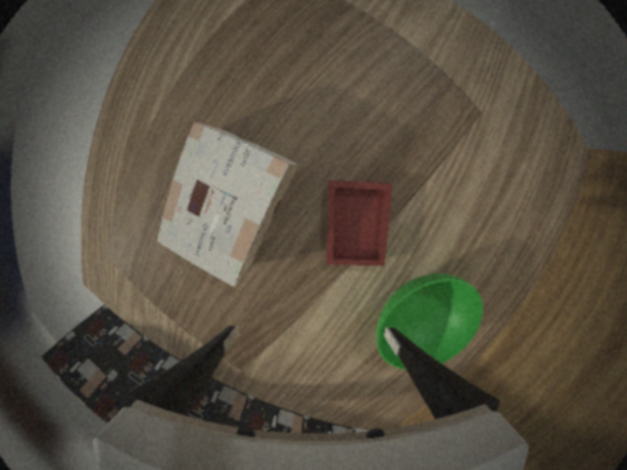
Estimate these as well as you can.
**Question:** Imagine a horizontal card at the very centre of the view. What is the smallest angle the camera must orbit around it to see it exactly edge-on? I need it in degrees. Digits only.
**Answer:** 73

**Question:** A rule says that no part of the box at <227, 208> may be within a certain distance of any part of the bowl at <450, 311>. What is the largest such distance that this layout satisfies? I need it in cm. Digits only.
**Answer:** 16.6

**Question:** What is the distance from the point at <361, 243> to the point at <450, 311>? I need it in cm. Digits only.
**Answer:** 17.8

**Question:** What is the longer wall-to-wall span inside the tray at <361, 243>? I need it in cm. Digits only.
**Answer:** 8.4

